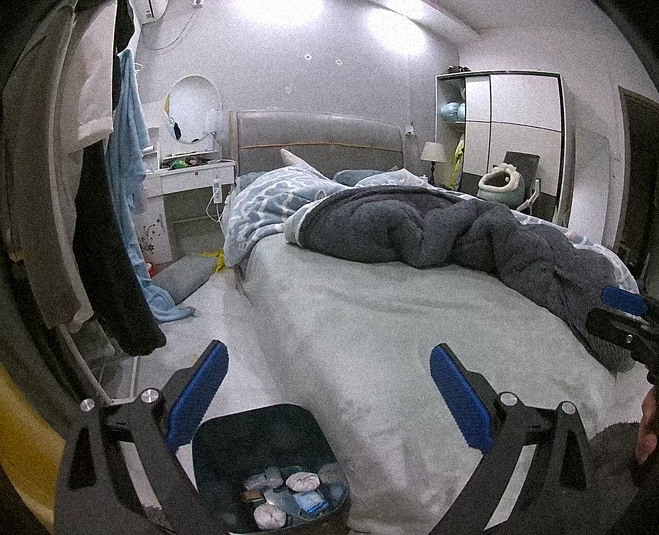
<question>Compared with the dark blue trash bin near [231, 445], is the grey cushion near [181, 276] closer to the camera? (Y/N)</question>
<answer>N</answer>
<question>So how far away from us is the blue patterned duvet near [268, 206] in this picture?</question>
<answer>0.83 m</answer>
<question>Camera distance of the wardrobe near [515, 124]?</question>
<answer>1.51 m</answer>
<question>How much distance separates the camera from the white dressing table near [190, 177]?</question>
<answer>1.31 m</answer>
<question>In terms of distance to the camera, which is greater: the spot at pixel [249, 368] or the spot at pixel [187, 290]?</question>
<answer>the spot at pixel [187, 290]</answer>
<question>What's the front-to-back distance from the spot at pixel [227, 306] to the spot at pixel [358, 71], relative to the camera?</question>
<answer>0.58 m</answer>
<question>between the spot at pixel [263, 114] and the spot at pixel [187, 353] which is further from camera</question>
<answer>the spot at pixel [263, 114]</answer>
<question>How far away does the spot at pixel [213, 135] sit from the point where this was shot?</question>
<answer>1.45 m</answer>
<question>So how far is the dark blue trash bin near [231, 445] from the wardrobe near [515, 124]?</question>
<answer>2.77 m</answer>
